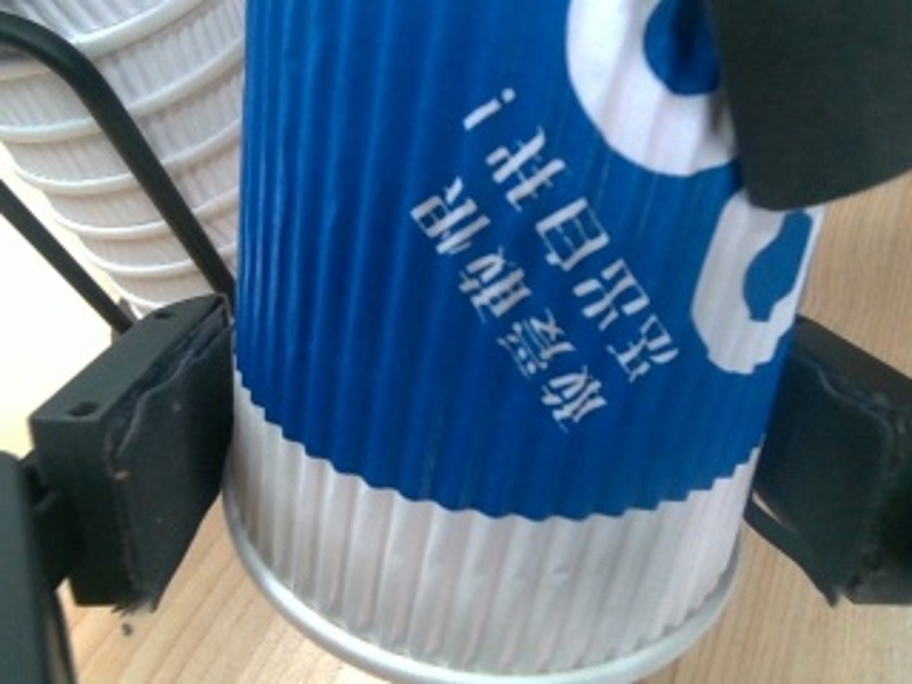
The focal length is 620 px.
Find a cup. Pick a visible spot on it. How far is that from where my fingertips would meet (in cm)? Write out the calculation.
Where the fingertips would meet: at (488, 353), depth: about 11.2 cm
Cup: at (520, 292), depth: about 5.6 cm
Ahead = object depth - fingertip depth = 5.6 - 11.2 = -5.6 cm
Right of the fingertips: about -0.2 cm
Down from the fingertips: about -0.7 cm
Total distance = sqrt(ahead^2 + right^2 + down^2) = sqrt((-5.6)^2 + (-0.2)^2 + (-0.7)^2) = 5.6 cm
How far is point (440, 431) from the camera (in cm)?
6.2
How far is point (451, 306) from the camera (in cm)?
5.8
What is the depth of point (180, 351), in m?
0.084
